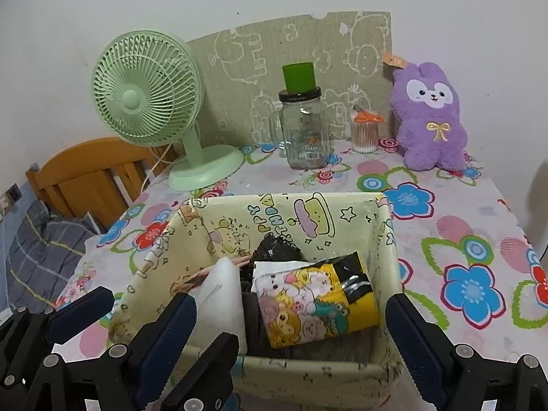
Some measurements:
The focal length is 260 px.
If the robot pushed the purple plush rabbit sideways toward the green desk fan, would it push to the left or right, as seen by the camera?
left

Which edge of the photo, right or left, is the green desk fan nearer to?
left

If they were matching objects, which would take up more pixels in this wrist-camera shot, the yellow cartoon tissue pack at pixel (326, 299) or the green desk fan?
the yellow cartoon tissue pack

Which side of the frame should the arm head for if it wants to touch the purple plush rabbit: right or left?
right

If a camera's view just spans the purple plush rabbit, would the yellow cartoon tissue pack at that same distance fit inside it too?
yes

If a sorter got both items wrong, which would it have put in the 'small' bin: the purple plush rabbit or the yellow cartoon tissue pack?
the purple plush rabbit

